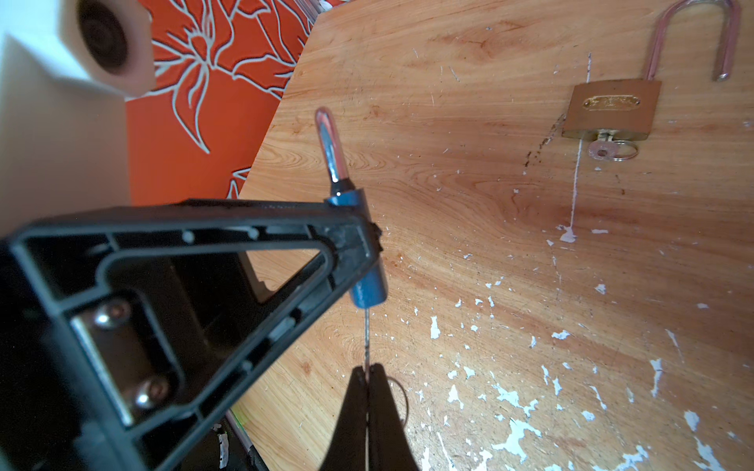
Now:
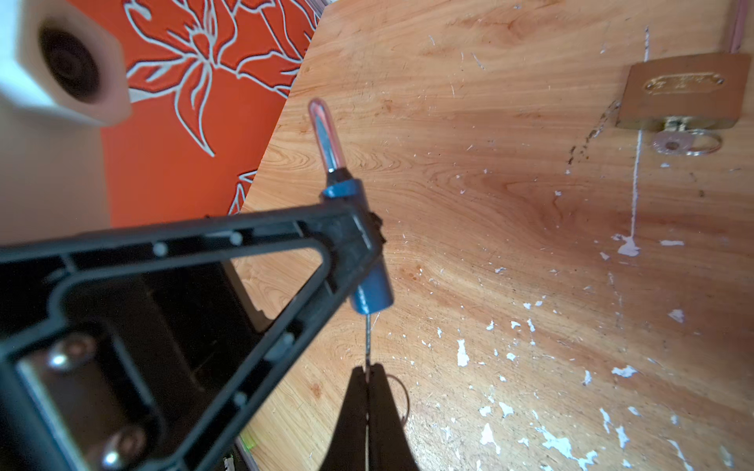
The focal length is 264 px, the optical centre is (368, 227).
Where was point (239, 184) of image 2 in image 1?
[233, 180]
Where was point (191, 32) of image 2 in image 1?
[190, 34]
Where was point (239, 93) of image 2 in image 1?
[234, 93]
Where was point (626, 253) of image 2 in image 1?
[566, 240]
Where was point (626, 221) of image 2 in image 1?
[567, 214]
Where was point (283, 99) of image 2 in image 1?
[277, 101]
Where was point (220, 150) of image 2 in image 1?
[215, 147]
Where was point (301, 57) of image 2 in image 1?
[294, 61]
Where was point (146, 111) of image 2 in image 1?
[146, 108]
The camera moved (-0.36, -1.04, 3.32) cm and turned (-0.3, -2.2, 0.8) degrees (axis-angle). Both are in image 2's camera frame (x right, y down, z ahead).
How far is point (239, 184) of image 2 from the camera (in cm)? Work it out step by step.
Match in image 1: (233, 180)
Lens distortion: small
With the camera's turn undone = (233, 180) rotated by (0.3, 2.2, -0.8) degrees = (245, 181)
Parallax in x = 245 − 239 = 6 px, too small to triangulate
Depth by eye ≈ 58.0 cm
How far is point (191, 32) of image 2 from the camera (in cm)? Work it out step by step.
Match in image 1: (190, 34)
Lens distortion: small, but non-square pixels can throw off triangulation
Depth by eye ≈ 46.5 cm
